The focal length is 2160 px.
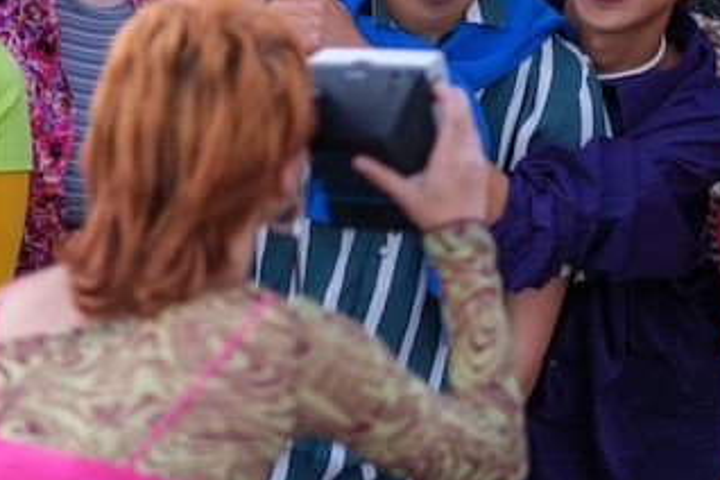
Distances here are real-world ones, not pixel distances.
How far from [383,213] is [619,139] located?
100 cm

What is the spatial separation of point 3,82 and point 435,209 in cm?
114

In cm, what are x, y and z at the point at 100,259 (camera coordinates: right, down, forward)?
(-32, 2, 266)

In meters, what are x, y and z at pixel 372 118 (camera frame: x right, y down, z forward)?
(0.02, -0.16, 2.80)

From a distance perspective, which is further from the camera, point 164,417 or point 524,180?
point 524,180

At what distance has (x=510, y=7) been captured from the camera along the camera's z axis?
3898 mm

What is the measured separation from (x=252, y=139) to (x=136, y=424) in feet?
1.24

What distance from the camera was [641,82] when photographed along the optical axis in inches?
156

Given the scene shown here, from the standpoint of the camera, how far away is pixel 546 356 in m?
4.06

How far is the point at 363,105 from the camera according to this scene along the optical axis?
281 centimetres

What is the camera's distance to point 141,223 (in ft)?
8.68

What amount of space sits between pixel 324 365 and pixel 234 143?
12.1 inches

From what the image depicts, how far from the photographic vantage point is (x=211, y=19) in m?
2.65

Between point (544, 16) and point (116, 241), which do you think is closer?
point (116, 241)

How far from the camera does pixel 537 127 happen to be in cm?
381

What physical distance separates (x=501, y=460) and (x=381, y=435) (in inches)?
7.0

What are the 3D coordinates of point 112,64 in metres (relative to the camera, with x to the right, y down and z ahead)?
(-0.31, -0.22, 2.69)

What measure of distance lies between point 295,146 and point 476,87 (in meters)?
1.15

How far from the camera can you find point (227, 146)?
8.55ft

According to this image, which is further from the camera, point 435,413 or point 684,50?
point 684,50

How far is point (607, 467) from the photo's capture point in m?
4.08
